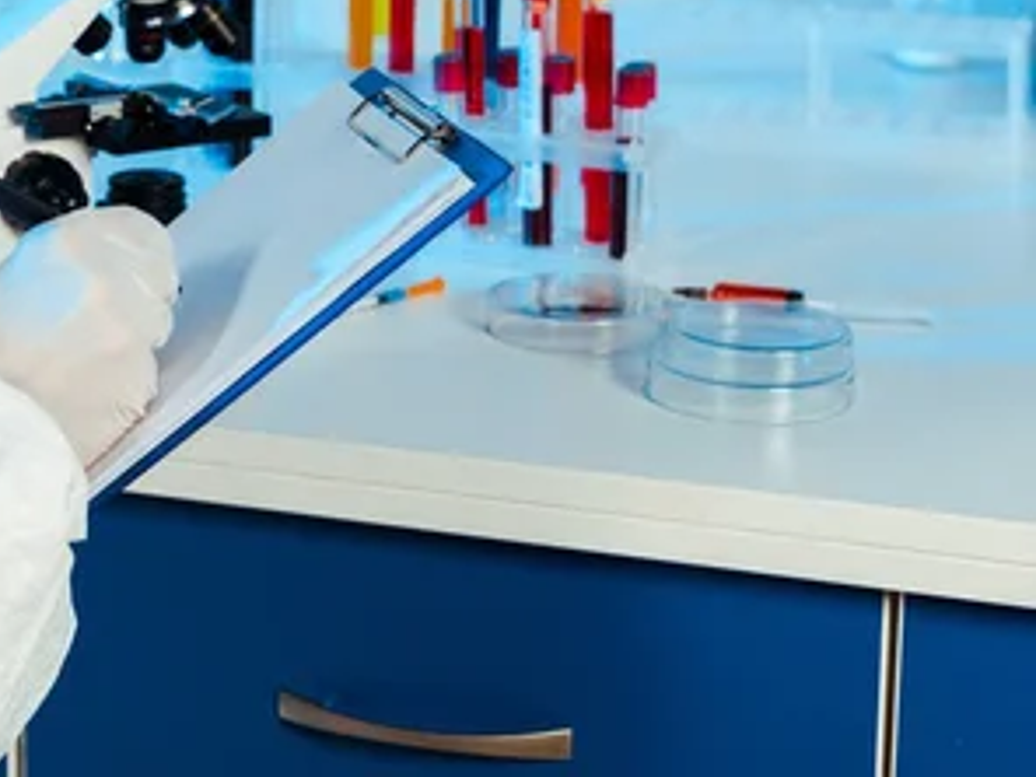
[request] Checking: how far is the white latex glove at (78, 320) from my camera right now? Roughly is fine. Use a full sentence.
[reply] The camera sees the white latex glove at (78, 320) at a depth of 1.8 metres.
[request] Calculate the distance from the white latex glove at (78, 320) to the microscope at (78, 120). Roughly is fine. Use a full sentence.
[reply] Taking depth into account, the white latex glove at (78, 320) and the microscope at (78, 120) are 0.3 metres apart.
[request] Work out how far the spot at pixel (925, 505) is from the camera's viewpoint. Roughly is fine. Use a full sentence.
[reply] The distance from the camera to the spot at pixel (925, 505) is 1.9 metres.
[request] The clipboard at (299, 250) is how far from the spot at pixel (652, 428)? Roughly is fine. Use a full sentence.
[reply] The direct distance between the spot at pixel (652, 428) and the clipboard at (299, 250) works out to 0.2 metres.
[request] Along the viewing direction, how far away is the clipboard? Roughly is fine. Use a full sentence.
[reply] The z-distance from the camera to the clipboard is 1.9 metres.
